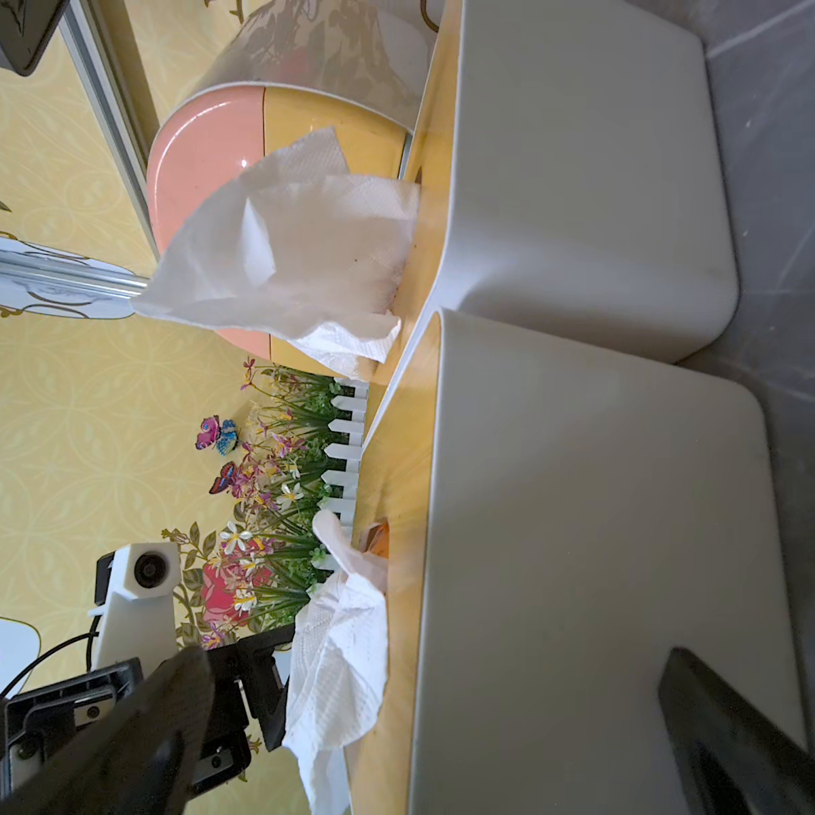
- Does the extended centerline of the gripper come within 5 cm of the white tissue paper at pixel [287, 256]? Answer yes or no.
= No.
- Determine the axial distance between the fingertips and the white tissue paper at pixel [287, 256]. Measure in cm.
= 10.7
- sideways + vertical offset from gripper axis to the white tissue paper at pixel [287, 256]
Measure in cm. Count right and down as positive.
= (-5.2, -6.0)
